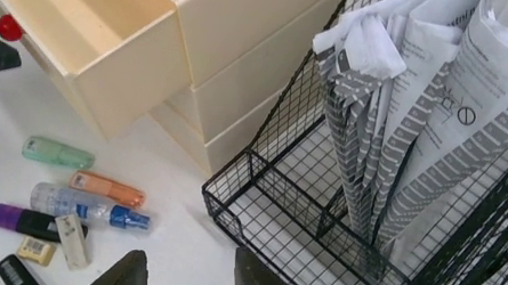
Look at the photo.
Input: With x increasing rightward in the image, would sorting the list [the eraser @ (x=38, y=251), the blue cap @ (x=125, y=219)] by ascending x leave it unchanged?
Output: yes
Input: If this photo were mirrored left-to-right, would the blue cap @ (x=125, y=219) then appear to the right of the eraser?
Output: no
